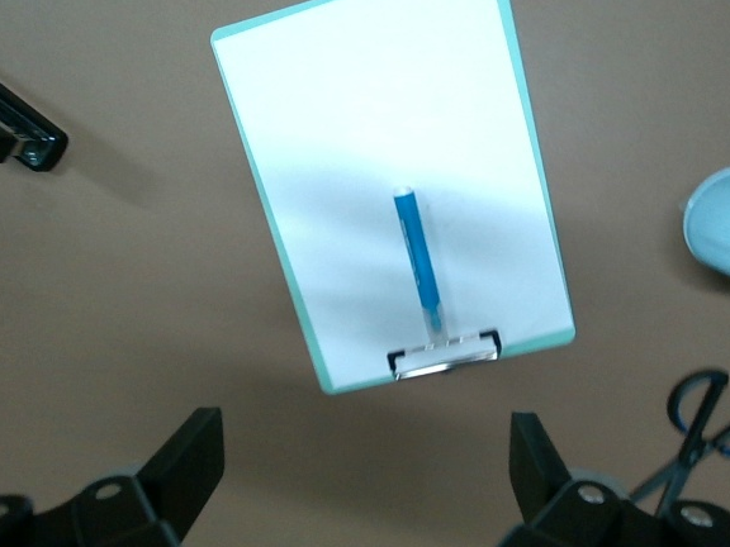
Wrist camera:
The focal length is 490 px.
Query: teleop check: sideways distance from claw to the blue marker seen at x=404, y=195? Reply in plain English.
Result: Should be 1.4 cm to the right.
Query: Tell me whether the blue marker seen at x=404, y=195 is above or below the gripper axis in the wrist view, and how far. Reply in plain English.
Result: You need 7.3 cm up.
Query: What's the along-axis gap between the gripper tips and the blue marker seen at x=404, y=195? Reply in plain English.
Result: Around 22.3 cm forward.
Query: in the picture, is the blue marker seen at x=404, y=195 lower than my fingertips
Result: No.
